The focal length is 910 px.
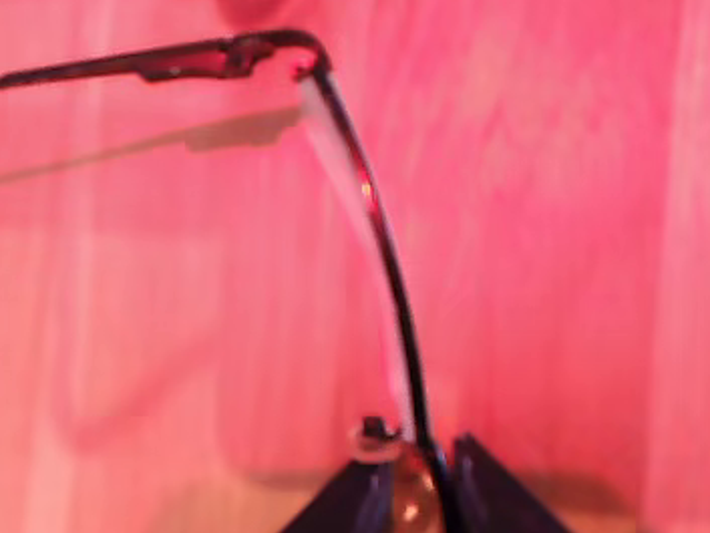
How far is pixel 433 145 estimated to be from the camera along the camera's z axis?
0.460 feet

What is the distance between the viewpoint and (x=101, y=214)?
14.7 cm

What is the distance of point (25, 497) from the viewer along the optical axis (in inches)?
5.77

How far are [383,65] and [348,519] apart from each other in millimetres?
72

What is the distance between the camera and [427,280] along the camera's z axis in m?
0.139

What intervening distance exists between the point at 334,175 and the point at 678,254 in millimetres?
53

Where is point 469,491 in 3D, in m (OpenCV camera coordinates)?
(0.014, 0.028, 0.111)

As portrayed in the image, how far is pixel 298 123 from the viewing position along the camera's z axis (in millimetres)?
144

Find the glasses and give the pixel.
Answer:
(379, 226)

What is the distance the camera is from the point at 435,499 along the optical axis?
5.14 inches

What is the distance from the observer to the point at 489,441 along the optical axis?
0.136 metres

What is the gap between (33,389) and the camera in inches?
5.80

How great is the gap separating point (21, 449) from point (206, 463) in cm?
3.0

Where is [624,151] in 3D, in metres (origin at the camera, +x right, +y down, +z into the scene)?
(0.041, -0.017, 0.136)
